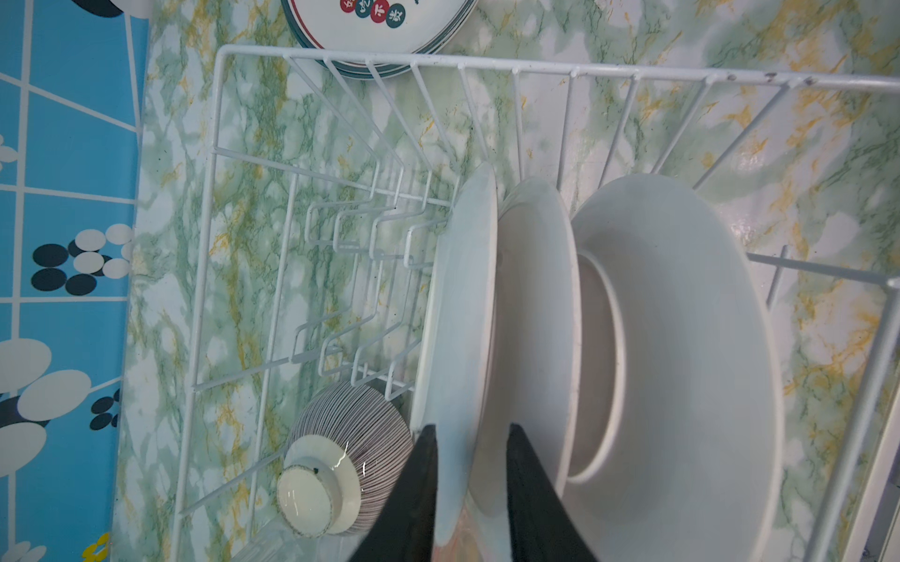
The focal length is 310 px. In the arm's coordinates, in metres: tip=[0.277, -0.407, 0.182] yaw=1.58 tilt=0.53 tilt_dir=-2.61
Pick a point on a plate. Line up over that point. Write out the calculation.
Plate: pixel (679, 498)
Where the gripper would land: (466, 442)
Offset right in the picture ≈ 0.060 m
Offset up in the picture ≈ -0.016 m
Picture right, in the arm's axes = (cos(yaw), sin(yaw)) = (cos(1.58), sin(1.58)) = (-0.009, 1.000)
Picture up, in the arm's axes = (-sin(yaw), cos(yaw)) = (-1.000, -0.009)
Move = offset right × picture right + offset up × picture up = 0.060 × (-0.009, 1.000) + (-0.016) × (-1.000, -0.009) = (0.015, 0.060) m
Goal = tip + move = (0.277, -0.407) + (0.015, 0.060) = (0.292, -0.347) m
Distance to move = √(0.015² + 0.060²) = 0.062 m
Lined up before moving (within 0.02 m)? 0.062 ≥ 0.02, so no
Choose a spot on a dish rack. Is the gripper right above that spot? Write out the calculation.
Dish rack: pixel (379, 213)
Where the gripper would land: (466, 442)
Offset right in the picture ≈ -0.132 m
Offset up in the picture ≈ 0.090 m
Picture right, in the arm's axes = (cos(yaw), sin(yaw)) = (cos(1.58), sin(1.58)) = (-0.009, 1.000)
Picture up, in the arm's axes = (-sin(yaw), cos(yaw)) = (-1.000, -0.009)
Move = offset right × picture right + offset up × picture up = -0.132 × (-0.009, 1.000) + 0.090 × (-1.000, -0.009) = (-0.089, -0.133) m
Goal = tip + move = (0.277, -0.407) + (-0.089, -0.133) = (0.188, -0.540) m
Distance to move = √((-0.089)² + (-0.133)²) = 0.160 m
Lined up (within 0.02 m)? 0.160 ≥ 0.02, so no
